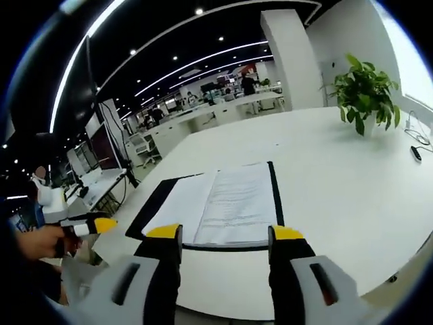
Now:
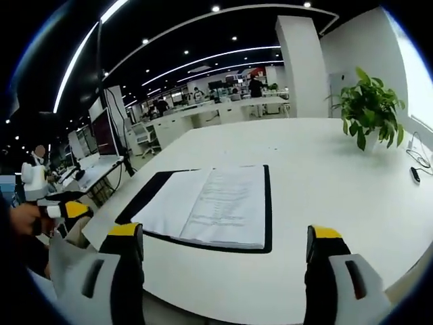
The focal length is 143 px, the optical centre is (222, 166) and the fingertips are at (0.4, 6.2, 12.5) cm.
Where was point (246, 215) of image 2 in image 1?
[257, 213]
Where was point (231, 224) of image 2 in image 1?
[243, 224]
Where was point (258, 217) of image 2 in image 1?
[269, 213]
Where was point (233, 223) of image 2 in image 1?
[245, 223]
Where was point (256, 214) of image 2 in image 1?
[266, 211]
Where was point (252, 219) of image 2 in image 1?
[263, 216]
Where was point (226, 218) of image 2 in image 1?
[238, 218]
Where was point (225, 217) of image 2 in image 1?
[237, 217]
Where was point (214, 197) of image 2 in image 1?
[224, 199]
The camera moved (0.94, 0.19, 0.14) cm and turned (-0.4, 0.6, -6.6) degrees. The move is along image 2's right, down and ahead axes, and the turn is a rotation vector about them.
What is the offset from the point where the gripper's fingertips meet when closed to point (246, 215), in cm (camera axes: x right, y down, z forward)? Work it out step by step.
Same point in image 1: (257, 213)
Lens distortion: small
Corrected for the turn = (257, 213) rotated by (0.4, -0.6, 6.6) degrees = (250, 215)
Parallax in x = 250 - 246 = 4 px, too small to triangulate
Depth ≈ 30.3 cm
Right of the camera ≈ 5.4 cm
Down from the camera ≈ 11.0 cm
Offset = (right, down, depth) - fingertips = (5.4, 11.0, 30.3) - (0.4, 6.2, 12.5) = (5.0, 4.8, 17.8) cm
Between the fingers? no
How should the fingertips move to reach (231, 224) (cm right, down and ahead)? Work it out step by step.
Same point in image 1: (243, 224)
Lens distortion: small
Corrected for the turn = (243, 224) rotated by (0.4, -0.6, 6.6) degrees = (235, 225)
Parallax in x = 235 - 231 = 4 px, too small to triangulate
Depth ≈ 29.0 cm
Right of the camera ≈ 1.9 cm
Down from the camera ≈ 12.5 cm
Offset = (right, down, depth) - fingertips = (1.9, 12.5, 29.0) - (0.4, 6.2, 12.5) = (1.5, 6.3, 16.5) cm
Between the fingers? no
